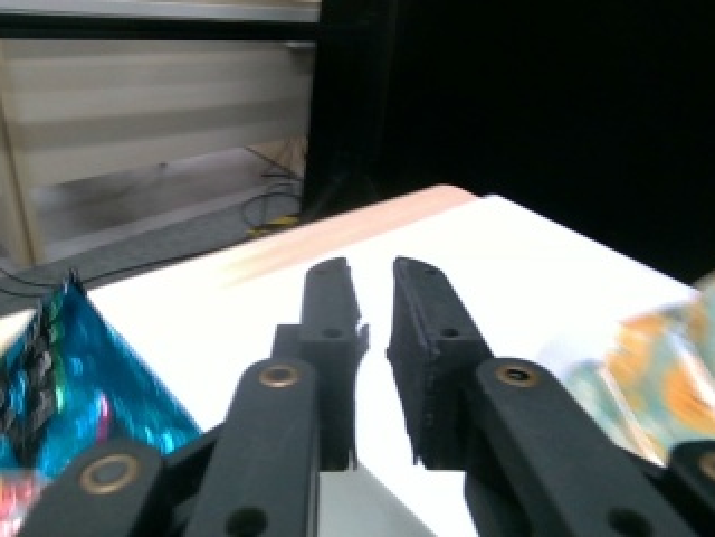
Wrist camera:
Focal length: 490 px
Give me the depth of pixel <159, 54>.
Approximately 133.0 centimeters.
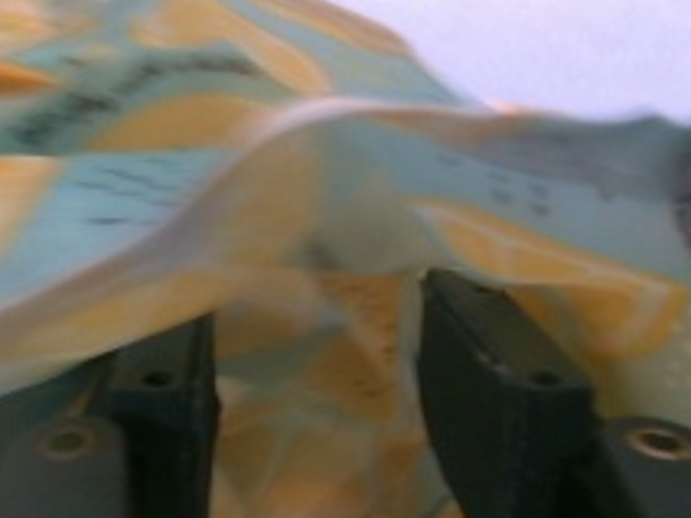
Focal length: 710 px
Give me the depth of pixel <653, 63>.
Approximately 21.2 centimeters.
